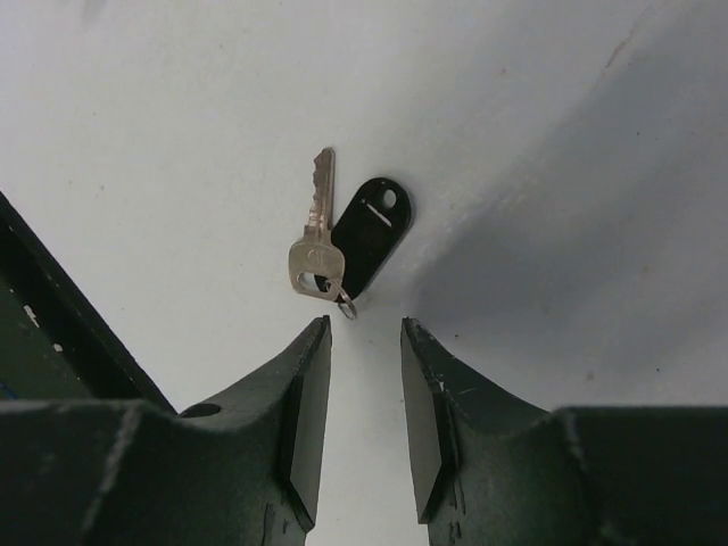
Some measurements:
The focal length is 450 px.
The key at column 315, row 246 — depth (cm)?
16.1
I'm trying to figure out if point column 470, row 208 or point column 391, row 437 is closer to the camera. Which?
point column 470, row 208
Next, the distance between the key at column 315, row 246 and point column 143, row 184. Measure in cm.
9.3
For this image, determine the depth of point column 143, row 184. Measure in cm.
19.6
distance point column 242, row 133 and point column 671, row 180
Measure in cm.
14.2
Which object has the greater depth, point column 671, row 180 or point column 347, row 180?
point column 347, row 180
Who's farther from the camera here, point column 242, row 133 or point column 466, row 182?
point column 242, row 133
